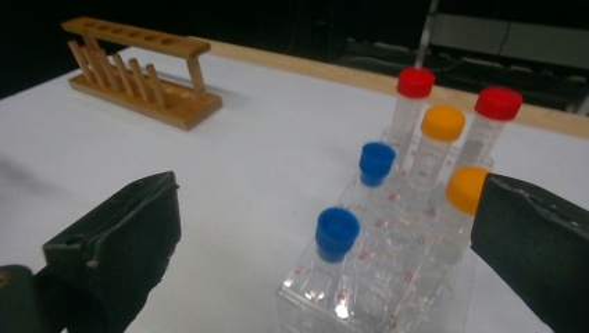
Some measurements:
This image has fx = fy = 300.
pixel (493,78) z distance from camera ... 168.4cm
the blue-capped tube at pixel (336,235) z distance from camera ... 11.5cm
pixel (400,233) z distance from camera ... 16.9cm
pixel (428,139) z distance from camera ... 16.6cm
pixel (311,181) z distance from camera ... 29.9cm
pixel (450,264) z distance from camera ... 15.3cm
